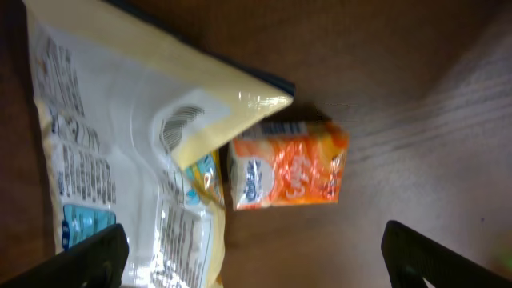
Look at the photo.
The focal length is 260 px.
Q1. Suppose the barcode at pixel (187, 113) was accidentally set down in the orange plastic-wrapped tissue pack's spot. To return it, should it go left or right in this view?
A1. Left

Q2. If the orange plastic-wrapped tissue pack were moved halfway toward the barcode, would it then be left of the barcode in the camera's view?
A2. No

